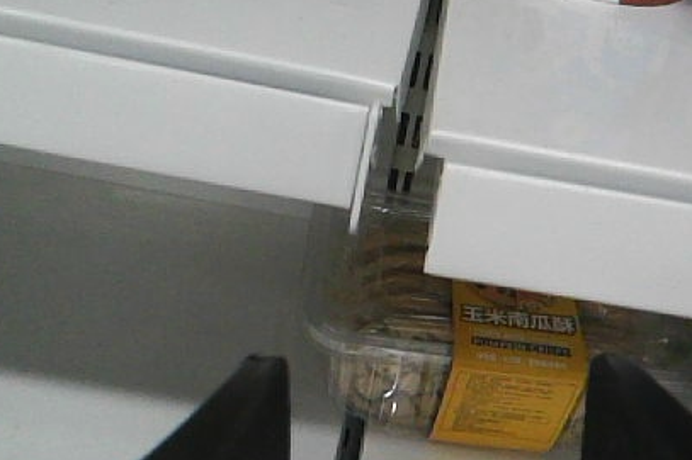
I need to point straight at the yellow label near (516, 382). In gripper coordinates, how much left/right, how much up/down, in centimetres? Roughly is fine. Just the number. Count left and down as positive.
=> [-4, 18]
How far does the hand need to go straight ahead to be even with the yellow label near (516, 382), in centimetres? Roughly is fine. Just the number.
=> 28
